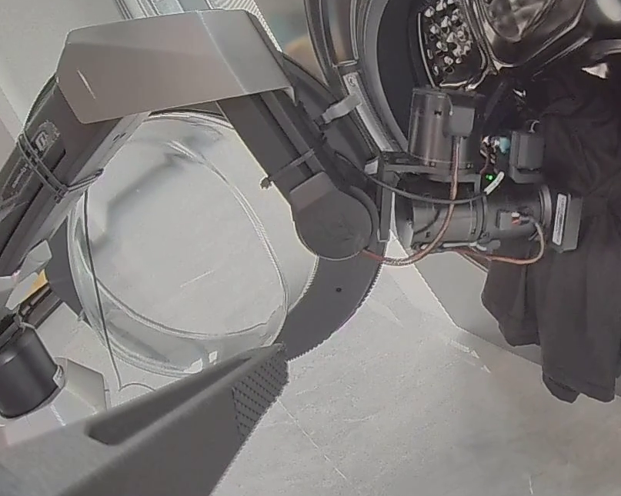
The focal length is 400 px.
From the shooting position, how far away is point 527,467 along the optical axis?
48.9cm

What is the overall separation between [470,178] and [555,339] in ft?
0.62

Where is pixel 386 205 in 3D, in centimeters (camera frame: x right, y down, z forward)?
(5.4, -3.0, 28.9)

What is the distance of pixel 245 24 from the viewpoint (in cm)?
24.9

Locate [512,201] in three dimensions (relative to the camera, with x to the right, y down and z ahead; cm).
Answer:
(14.8, -3.1, 27.2)

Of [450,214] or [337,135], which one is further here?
[337,135]

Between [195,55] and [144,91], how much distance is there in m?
0.04

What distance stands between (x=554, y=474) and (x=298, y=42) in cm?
63.4

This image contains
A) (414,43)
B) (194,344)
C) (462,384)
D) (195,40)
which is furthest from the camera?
(462,384)

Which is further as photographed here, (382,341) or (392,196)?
(382,341)

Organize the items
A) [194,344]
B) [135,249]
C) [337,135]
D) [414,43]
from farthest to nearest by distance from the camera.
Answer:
[194,344] → [135,249] → [337,135] → [414,43]

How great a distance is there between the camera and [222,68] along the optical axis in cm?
24.0

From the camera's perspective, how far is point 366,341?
2.820 ft

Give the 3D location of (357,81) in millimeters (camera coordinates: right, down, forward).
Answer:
(41, -166, 383)

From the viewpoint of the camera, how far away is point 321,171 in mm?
273

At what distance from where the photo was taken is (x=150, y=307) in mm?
528

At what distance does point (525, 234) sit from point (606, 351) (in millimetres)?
145

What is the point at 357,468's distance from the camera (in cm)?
66.9

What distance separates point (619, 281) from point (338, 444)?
1.962ft

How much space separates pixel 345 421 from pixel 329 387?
3.74 inches

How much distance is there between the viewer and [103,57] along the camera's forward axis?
0.785 feet

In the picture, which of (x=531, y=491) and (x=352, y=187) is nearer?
(x=352, y=187)

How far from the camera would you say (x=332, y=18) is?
33.4cm
